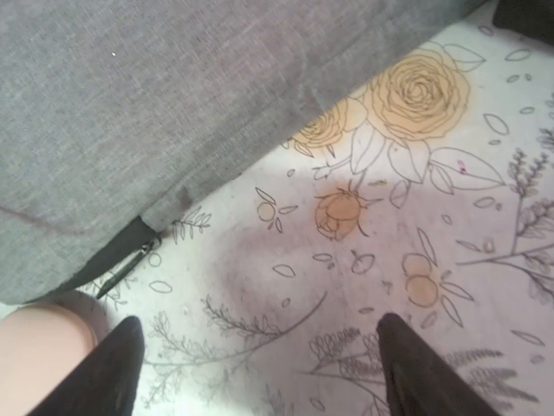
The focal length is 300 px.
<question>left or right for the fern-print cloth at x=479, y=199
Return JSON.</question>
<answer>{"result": "right"}</answer>
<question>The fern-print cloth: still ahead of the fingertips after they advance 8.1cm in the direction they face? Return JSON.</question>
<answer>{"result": false}</answer>
